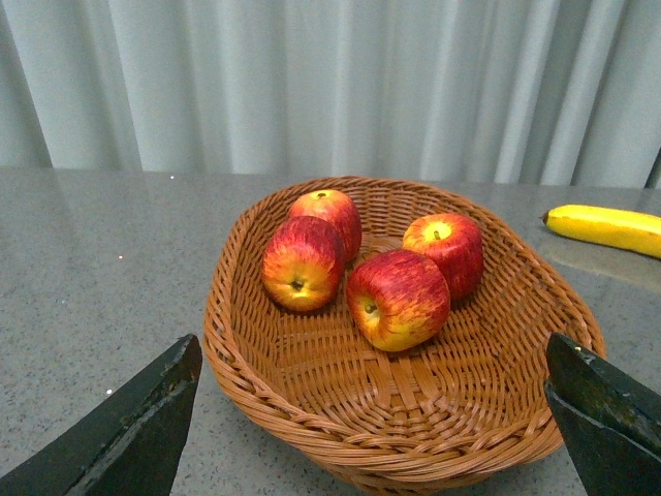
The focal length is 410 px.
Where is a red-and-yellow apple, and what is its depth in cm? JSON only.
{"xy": [448, 238], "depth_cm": 31.4}
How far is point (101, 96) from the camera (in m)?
0.653
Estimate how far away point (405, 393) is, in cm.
26.1
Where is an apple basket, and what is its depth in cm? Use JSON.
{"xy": [437, 415], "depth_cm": 24.6}
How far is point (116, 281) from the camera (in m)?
0.387
